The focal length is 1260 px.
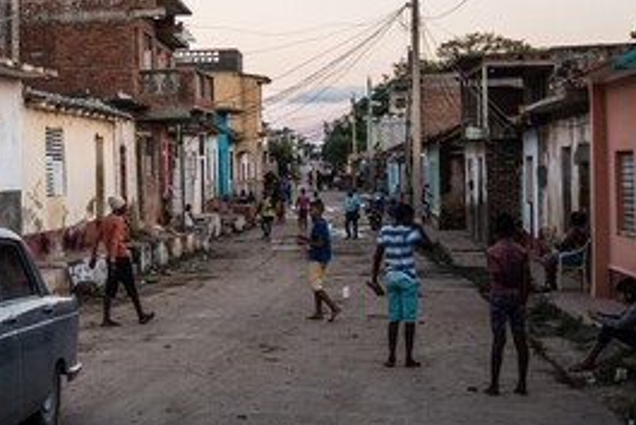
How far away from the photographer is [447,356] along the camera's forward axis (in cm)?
1429

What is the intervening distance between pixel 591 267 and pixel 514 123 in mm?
10841

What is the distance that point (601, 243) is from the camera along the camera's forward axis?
2013 centimetres

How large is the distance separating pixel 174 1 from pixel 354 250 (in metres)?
12.2

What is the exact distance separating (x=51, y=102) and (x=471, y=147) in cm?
1724

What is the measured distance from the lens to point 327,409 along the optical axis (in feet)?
34.8

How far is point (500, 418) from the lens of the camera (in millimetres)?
10401

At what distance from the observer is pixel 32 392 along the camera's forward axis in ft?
28.6

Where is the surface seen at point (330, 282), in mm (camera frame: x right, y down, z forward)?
(228, 1389, 25230)

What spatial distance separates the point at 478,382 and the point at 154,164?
90.5ft

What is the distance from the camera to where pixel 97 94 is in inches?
1631

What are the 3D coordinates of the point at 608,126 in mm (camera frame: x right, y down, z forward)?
(4530, -1354, 20352)

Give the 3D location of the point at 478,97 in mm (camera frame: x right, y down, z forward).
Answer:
(4403, -3178, 35435)

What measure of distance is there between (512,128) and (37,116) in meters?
13.9

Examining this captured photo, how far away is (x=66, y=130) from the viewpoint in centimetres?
2731

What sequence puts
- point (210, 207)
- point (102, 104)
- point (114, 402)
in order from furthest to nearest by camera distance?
point (210, 207) → point (102, 104) → point (114, 402)

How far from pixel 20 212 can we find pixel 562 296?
10021 mm

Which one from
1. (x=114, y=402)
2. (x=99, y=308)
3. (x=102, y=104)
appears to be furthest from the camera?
(x=102, y=104)

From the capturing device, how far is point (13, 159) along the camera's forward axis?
23.0m

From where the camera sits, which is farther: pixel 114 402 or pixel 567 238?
pixel 567 238

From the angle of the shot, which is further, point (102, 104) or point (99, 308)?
point (102, 104)

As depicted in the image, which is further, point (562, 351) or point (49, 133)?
point (49, 133)

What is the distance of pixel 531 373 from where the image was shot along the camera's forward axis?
13221 mm
